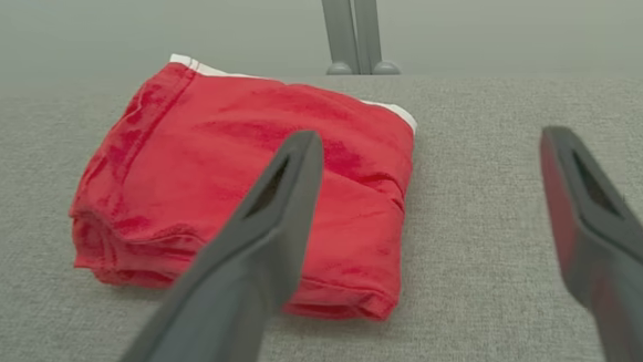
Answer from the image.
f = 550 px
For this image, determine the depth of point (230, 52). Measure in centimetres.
81.7 cm
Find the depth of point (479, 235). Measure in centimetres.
28.5 cm
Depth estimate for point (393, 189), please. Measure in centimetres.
28.1 cm
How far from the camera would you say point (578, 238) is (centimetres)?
8.0 cm
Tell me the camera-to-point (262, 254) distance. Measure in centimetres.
8.6 cm
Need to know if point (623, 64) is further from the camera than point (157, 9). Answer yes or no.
no
